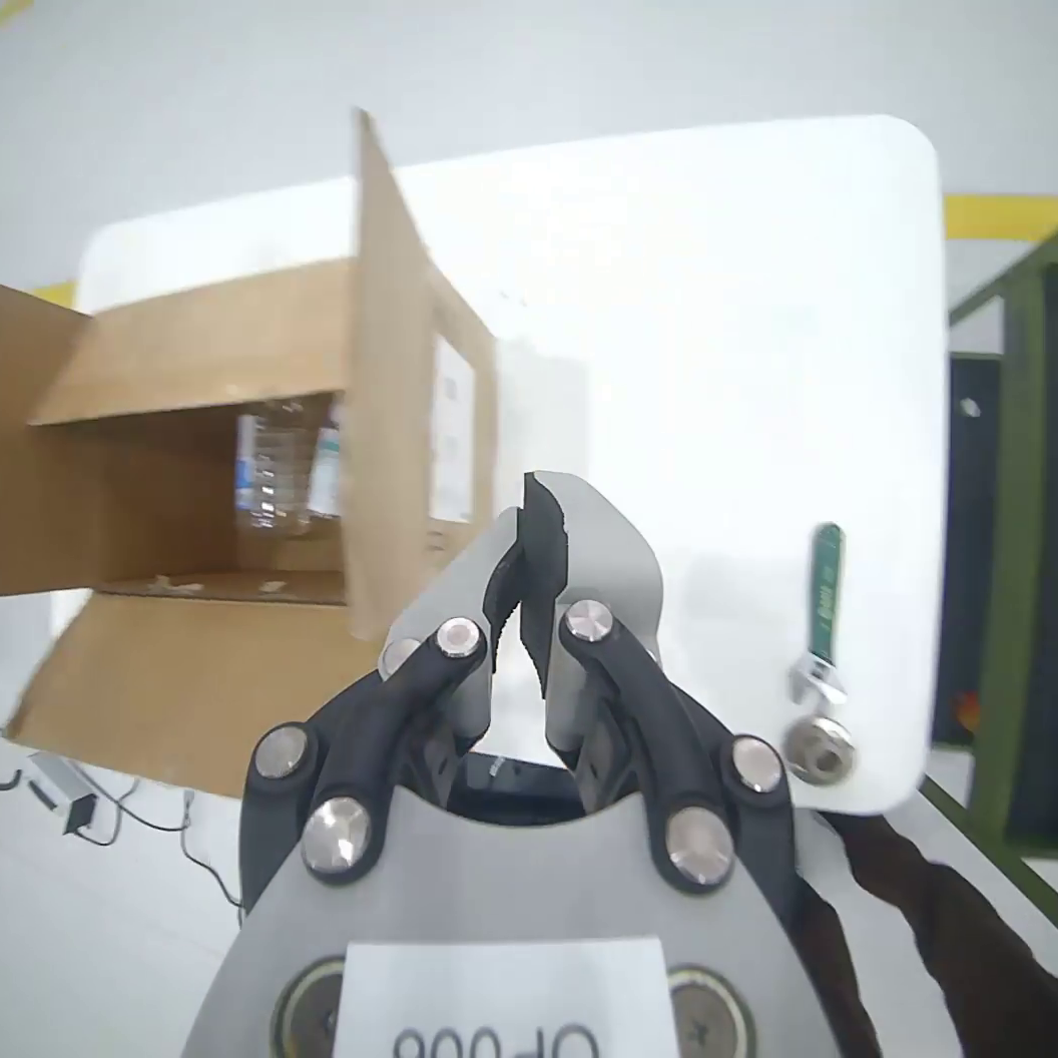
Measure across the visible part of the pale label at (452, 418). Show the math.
Actual size ≈ 12.7 cm
Edge pixels: (451, 521), (453, 349)
Size in the image = √((453 − 451)² + (521 − 349)²) = 172 px
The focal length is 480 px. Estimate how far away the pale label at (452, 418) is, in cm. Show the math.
Distance from the camera = focal length × actual size / size in the image = 480 × 12.7 / 172 = 35.4 cm
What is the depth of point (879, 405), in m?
0.381
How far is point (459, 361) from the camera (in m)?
0.364
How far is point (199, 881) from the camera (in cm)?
128.0
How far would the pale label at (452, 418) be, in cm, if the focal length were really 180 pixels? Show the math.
Distance from the camera = focal length × actual size / size in the image = 180 × 12.7 / 172 = 13.3 cm
